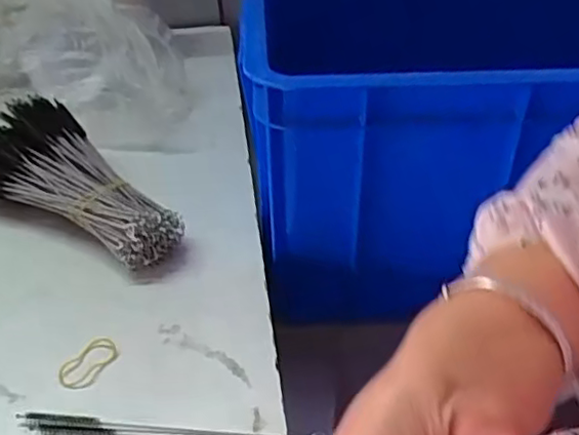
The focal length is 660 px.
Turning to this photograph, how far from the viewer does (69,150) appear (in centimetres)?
56.5

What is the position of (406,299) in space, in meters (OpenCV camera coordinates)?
(0.102, 0.071, 0.577)

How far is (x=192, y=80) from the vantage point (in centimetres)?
74.8

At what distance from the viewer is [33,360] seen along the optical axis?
18.09 inches

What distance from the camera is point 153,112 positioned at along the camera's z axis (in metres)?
0.676

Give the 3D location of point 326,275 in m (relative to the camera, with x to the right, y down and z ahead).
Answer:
(0.031, 0.049, 0.562)

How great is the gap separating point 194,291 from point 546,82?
291mm

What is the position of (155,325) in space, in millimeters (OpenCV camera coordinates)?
(-98, 79, 484)

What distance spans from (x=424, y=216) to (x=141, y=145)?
0.298 m

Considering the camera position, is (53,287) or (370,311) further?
(370,311)

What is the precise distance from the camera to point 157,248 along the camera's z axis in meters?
0.522

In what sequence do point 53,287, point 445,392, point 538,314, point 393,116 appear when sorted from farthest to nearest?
point 53,287, point 393,116, point 538,314, point 445,392

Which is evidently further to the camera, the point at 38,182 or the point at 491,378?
the point at 38,182

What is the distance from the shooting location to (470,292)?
279 mm

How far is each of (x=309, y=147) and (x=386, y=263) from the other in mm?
136

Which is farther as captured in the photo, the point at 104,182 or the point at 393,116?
the point at 104,182

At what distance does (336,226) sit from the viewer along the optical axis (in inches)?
20.85

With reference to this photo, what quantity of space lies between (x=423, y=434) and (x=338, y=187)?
0.290 metres

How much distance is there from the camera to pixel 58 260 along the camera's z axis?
1.768ft

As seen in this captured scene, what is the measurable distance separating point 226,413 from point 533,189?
0.235m

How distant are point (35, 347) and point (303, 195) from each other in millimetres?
225

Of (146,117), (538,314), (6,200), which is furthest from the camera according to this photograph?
(146,117)

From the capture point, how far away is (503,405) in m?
0.245
